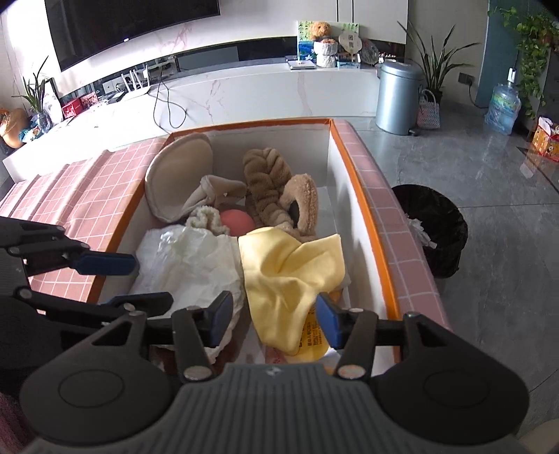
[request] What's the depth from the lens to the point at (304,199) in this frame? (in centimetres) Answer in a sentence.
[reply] I'd say 23.3 centimetres.
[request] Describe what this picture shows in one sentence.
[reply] A black robotic gripper reaches over an open box holding plush items, a crumpled white bag and a pale yellow cloth, in a room with a grey tiled floor.
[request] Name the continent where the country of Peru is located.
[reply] South America
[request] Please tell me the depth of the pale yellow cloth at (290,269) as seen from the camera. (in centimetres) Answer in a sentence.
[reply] The depth is 18.4 centimetres.
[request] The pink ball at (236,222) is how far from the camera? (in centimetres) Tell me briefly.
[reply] 26.5 centimetres or so.
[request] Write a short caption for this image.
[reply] Gripper above a box of soft items
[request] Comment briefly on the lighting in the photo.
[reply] Bright and fairly even
